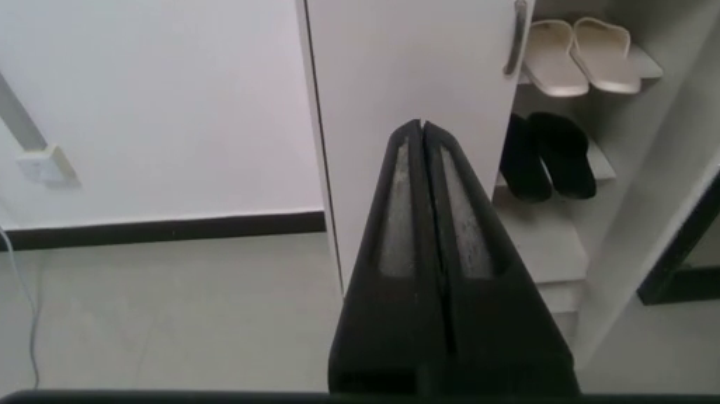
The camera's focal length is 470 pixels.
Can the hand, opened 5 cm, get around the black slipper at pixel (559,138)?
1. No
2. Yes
1
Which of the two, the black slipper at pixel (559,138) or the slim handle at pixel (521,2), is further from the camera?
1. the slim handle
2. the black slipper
2
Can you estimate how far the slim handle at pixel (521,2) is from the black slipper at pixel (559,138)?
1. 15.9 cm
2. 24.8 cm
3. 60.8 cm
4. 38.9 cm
4
